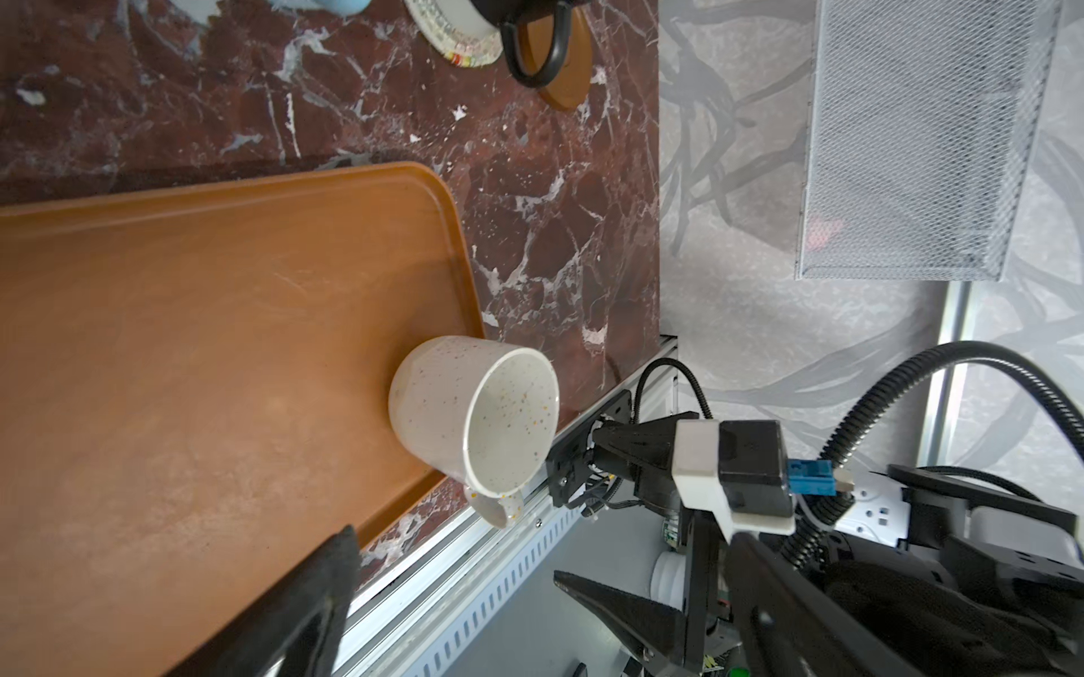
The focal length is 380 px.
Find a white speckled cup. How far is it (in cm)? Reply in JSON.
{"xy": [472, 398], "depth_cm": 20.9}
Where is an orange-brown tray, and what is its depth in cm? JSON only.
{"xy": [216, 318], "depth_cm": 19.5}
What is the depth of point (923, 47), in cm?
44.8
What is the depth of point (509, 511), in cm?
26.0
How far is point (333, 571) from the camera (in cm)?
8.5
